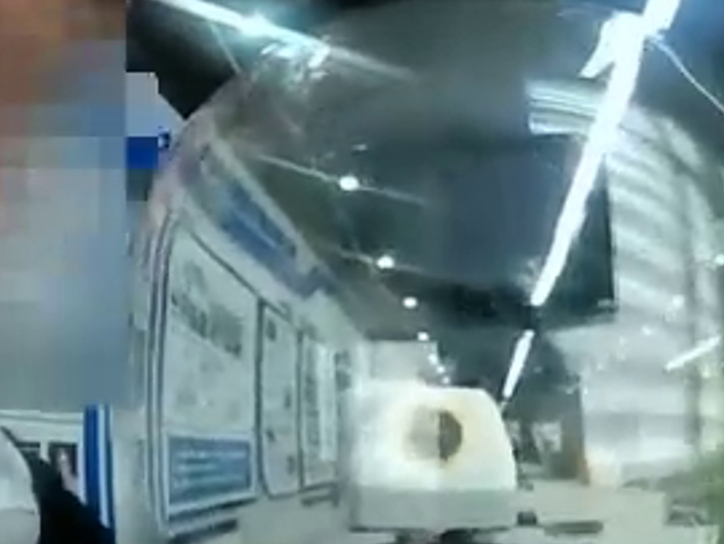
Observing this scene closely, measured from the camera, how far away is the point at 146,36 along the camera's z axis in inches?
85.92

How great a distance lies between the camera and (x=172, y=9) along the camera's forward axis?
198.9 cm

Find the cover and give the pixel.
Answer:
[497,462]

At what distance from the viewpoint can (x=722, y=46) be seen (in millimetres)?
2217

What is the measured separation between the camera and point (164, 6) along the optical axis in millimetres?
2159
